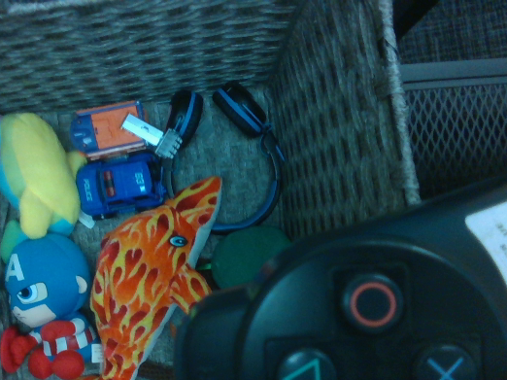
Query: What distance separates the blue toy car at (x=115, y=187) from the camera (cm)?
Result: ~64.9 cm
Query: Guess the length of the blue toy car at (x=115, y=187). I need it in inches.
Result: ~3.8 in
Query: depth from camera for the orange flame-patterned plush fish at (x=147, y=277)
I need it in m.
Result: ~0.617 m
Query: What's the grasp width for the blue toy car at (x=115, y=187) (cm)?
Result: ~6.0 cm
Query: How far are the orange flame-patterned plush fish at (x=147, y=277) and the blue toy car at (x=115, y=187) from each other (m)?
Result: ~0.109 m
